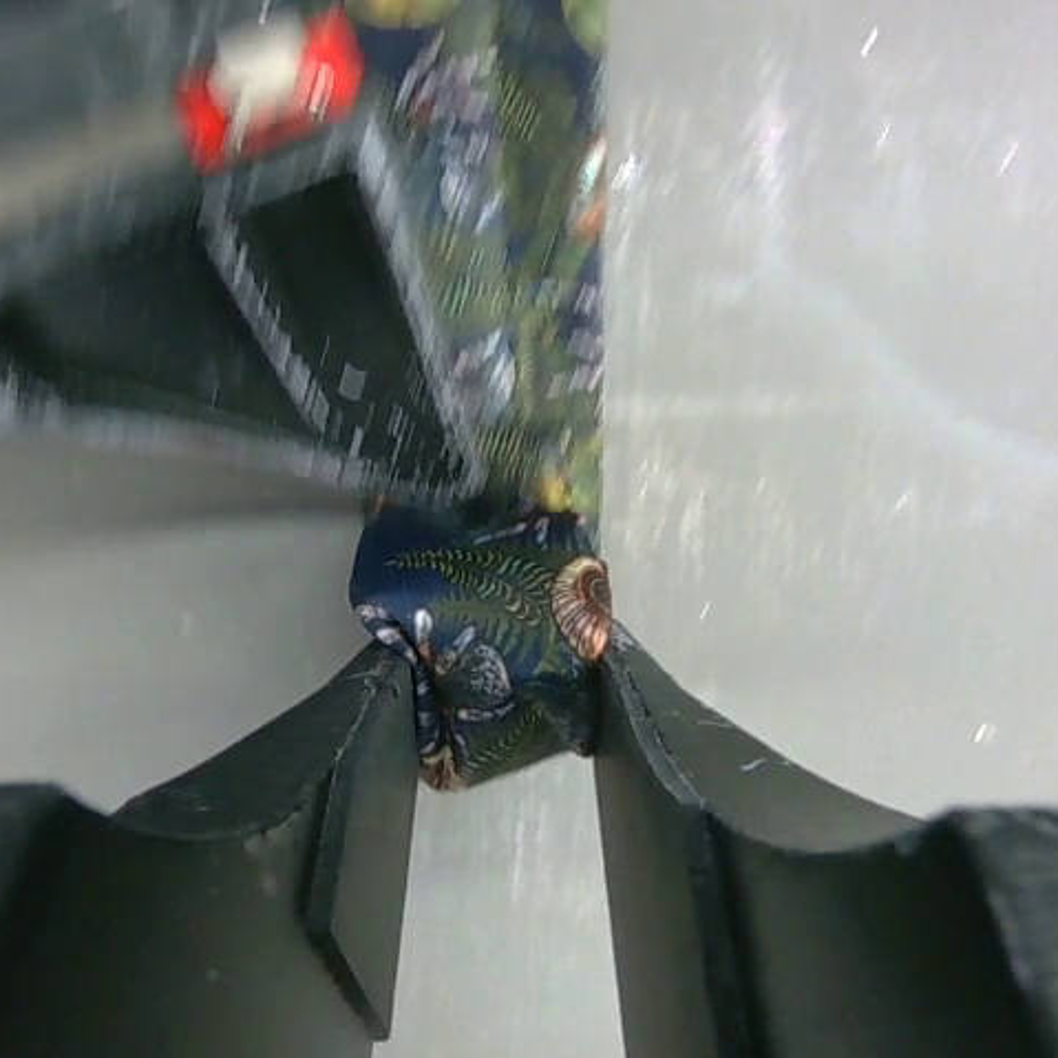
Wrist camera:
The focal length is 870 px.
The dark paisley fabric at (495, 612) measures 1.2 inches across.
